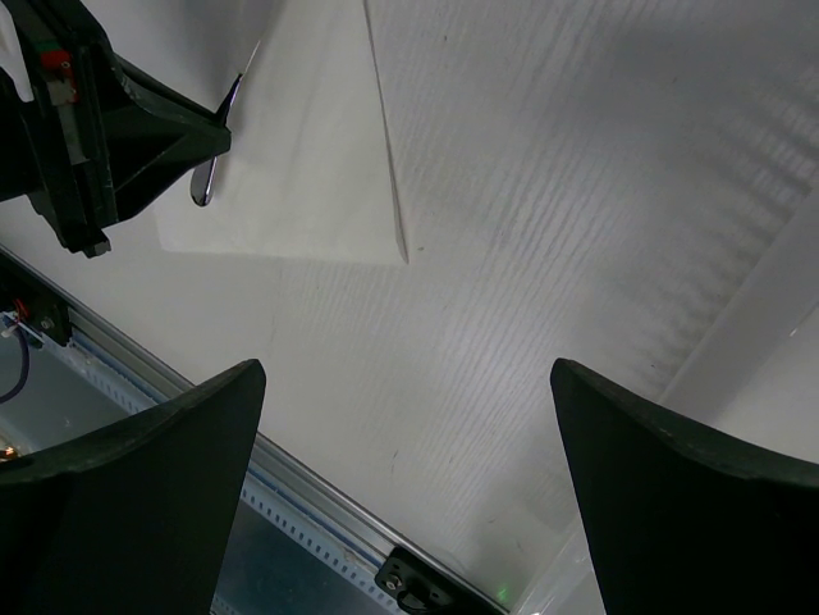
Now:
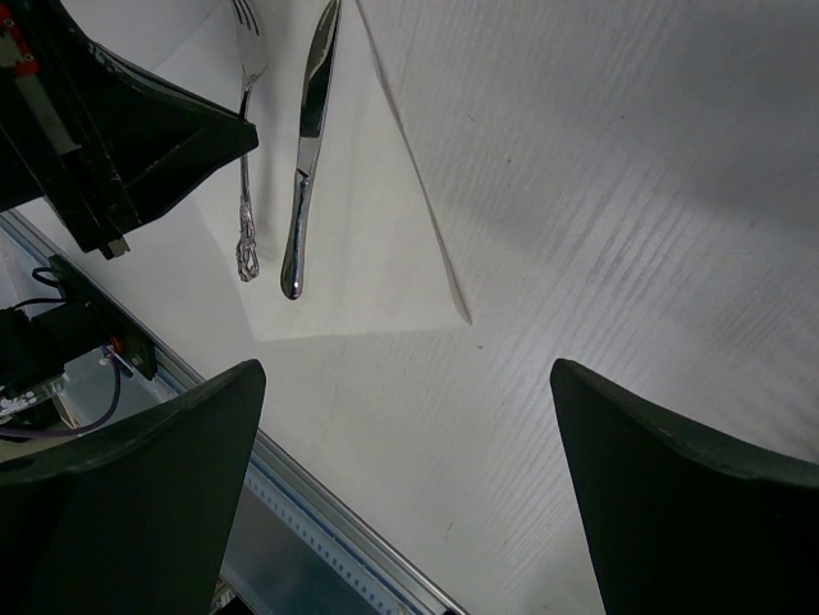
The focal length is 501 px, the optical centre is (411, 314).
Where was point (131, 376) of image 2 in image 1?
[40, 346]
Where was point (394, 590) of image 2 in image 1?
[341, 535]
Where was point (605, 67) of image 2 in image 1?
out of view
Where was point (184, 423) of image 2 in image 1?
on the gripper
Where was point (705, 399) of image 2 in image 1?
[638, 266]
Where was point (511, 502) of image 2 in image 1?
[455, 414]
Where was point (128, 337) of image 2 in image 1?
[37, 300]
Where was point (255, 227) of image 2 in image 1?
hidden
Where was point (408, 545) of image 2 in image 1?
[354, 483]
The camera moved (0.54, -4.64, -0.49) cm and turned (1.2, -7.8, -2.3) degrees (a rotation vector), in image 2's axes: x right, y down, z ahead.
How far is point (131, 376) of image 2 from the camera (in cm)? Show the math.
In image 1: (40, 346)
Lens distortion: small
Corrected for the turn = (40, 346) rotated by (-1.2, 7.8, 2.3) degrees = (135, 341)
Shift in y = 341 − 376 = -35 px
Pixels from centre = 341 − 314 = 27 px
Depth = (focal length × move down − pixels from centre × move ahead) ÷ shift = (501 × (-4.64) − 27 × (-0.49)) ÷ (-35) = (-2324.64 − (-13.23)) ÷ (-35) = -2311.41 ÷ (-35) = 66.0 cm
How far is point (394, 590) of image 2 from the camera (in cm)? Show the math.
In image 1: (341, 535)
Lens distortion: small
Corrected for the turn = (341, 535) rotated by (-1.2, 7.8, 2.3) degrees = (400, 544)
Shift in y = 544 − 590 = -46 px
Pixels from centre = 544 − 314 = 230 px
Depth = (focal length × move down − pixels from centre × move ahead) ÷ shift = (501 × (-4.64) − 230 × (-0.49)) ÷ (-46) = (-2324.64 − (-112.7)) ÷ (-46) = -2211.94 ÷ (-46) = 48.1 cm
